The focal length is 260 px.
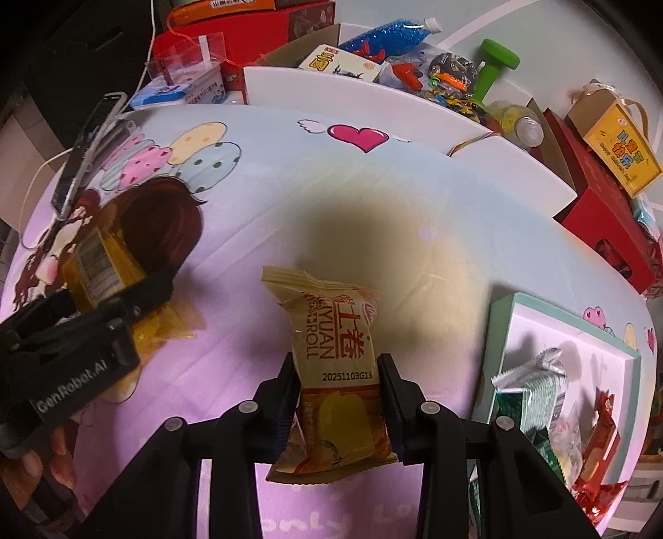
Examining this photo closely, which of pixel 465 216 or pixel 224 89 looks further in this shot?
pixel 224 89

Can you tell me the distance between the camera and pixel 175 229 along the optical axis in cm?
16.3

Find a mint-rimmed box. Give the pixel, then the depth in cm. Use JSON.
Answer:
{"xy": [502, 332], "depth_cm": 13.9}

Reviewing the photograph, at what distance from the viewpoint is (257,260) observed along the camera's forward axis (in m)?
0.162

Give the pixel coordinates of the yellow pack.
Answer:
[100, 257]

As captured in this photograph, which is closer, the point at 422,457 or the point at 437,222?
the point at 422,457

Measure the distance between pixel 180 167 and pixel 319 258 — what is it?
6.33 inches

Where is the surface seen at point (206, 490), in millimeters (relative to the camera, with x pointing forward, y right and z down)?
(113, -85, 130)

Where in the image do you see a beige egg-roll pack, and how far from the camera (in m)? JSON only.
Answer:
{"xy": [332, 324], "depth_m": 0.101}

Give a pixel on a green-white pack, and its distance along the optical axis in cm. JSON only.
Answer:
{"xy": [531, 386], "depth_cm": 11.2}

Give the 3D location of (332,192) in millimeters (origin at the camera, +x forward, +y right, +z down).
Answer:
(182, -2, -76)

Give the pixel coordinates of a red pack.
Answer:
(601,431)

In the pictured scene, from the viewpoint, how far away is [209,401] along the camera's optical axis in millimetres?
133

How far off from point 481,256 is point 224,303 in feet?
0.633

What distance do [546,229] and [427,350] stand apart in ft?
0.694

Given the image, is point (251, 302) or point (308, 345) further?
point (251, 302)

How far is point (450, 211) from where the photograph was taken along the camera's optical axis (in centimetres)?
18.9

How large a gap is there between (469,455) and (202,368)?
0.148 metres

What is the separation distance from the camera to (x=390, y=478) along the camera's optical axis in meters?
0.127

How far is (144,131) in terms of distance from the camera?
200 mm

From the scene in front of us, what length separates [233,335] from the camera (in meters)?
0.146

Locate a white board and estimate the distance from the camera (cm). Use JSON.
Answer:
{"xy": [373, 100], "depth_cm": 19.6}

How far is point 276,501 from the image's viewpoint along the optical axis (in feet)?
0.383
